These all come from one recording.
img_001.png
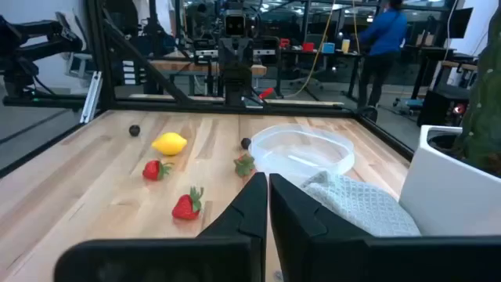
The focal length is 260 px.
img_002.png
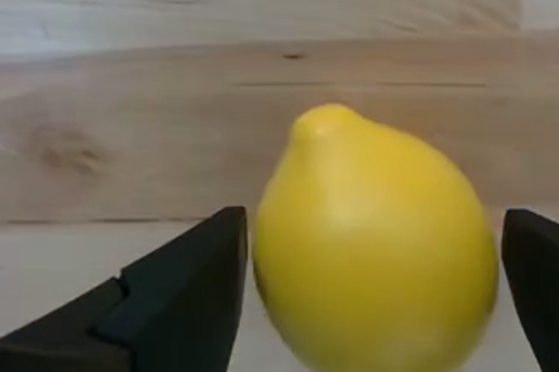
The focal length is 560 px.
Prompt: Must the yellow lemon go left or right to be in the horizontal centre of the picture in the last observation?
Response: left

